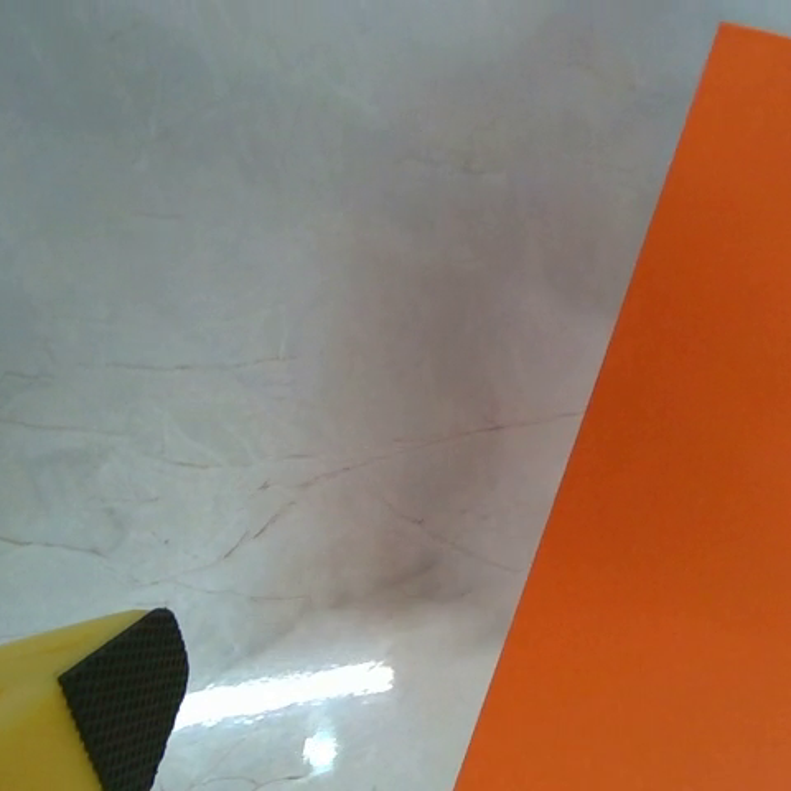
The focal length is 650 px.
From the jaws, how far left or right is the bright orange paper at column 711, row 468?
Right: 45 millimeters
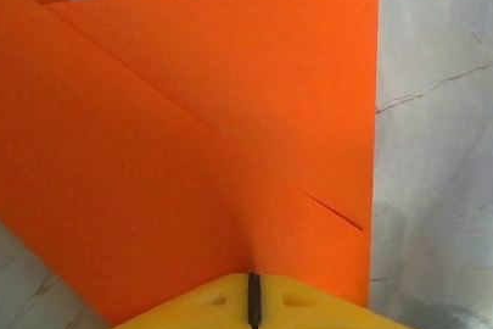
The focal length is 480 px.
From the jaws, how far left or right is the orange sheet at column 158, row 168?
Left: 15 millimeters
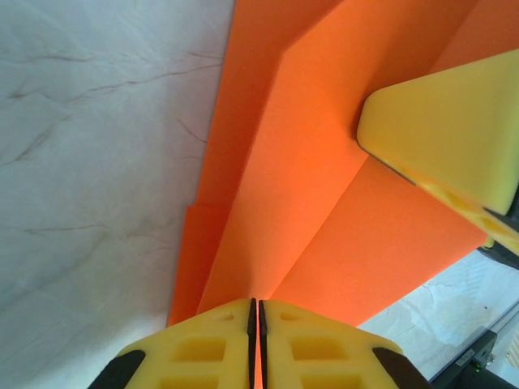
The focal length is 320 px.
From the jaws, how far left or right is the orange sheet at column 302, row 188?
Right: 12 millimeters
